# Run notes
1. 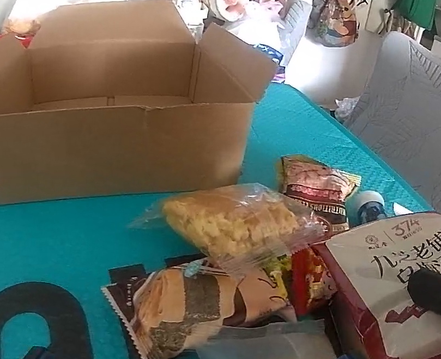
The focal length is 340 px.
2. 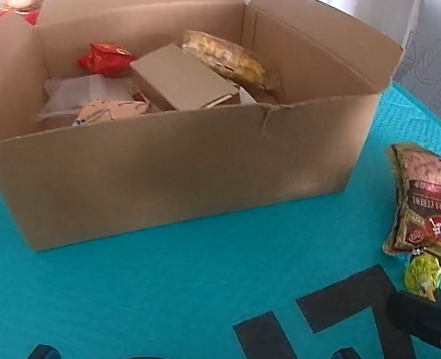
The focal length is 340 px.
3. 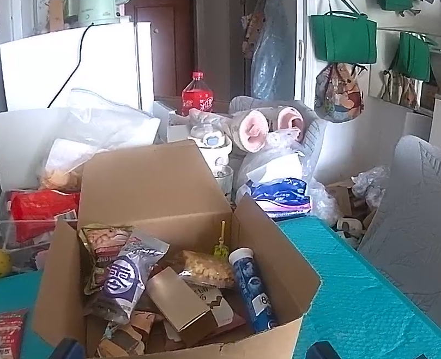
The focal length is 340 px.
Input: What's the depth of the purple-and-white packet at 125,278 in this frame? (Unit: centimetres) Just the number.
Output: 36.8
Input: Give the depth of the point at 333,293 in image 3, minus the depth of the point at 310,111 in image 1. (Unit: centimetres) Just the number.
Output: -7.3
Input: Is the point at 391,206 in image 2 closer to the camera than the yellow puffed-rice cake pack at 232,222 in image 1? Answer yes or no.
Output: no
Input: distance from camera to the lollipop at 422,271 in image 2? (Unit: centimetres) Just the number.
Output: 17.2
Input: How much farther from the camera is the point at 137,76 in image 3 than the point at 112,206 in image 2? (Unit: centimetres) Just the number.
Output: 91.0
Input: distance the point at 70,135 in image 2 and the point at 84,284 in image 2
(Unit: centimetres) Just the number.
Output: 8.6
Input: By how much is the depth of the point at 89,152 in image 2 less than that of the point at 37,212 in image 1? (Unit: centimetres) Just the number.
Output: 9.2
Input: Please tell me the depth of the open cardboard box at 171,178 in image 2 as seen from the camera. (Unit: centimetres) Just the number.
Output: 18.3
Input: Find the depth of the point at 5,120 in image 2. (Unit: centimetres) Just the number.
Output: 17.7
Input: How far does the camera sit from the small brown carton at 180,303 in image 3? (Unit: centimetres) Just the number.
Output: 35.3
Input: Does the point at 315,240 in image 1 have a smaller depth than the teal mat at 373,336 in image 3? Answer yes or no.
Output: yes
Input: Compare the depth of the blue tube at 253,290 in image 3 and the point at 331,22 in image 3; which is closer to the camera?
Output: blue tube at 253,290 in image 3
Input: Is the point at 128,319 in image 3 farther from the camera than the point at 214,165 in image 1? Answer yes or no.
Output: yes
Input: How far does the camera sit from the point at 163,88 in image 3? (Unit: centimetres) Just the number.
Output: 391.6
